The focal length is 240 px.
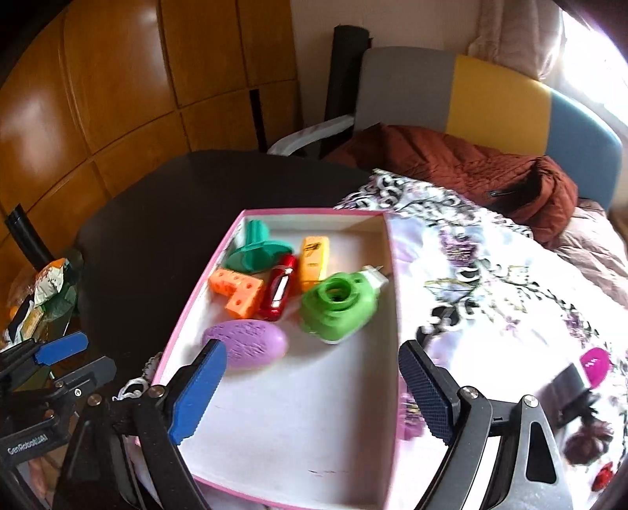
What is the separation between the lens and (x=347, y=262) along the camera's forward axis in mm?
263

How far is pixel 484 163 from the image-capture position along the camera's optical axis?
1.595ft

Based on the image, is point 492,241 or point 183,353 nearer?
point 183,353

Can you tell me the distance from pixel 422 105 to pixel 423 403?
0.921 metres

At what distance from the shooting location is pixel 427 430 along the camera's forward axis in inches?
5.57

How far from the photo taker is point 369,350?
0.634 feet

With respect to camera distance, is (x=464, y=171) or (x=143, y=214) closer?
(x=143, y=214)

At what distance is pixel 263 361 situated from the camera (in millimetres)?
177

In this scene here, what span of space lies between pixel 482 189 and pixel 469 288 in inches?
14.72

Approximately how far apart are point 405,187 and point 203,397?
0.367 m

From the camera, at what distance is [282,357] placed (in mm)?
196

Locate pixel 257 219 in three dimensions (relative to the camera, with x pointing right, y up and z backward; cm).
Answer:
(-7.2, 7.3, -30.5)

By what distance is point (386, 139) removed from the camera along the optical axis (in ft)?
1.998

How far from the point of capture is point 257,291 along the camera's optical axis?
0.224 m

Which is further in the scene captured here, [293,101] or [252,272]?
[293,101]

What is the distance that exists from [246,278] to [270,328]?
0.219 ft

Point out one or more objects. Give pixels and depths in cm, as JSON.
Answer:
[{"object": "floral cloth", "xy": [490, 274], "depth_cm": 23.6}, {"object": "pink-rimmed box", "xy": [309, 213], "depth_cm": 29.2}, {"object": "red capsule", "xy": [278, 288], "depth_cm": 21.9}, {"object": "rust jacket", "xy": [471, 168], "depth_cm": 49.6}]

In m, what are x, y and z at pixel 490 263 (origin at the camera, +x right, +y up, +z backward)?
(0.228, 0.014, -0.249)
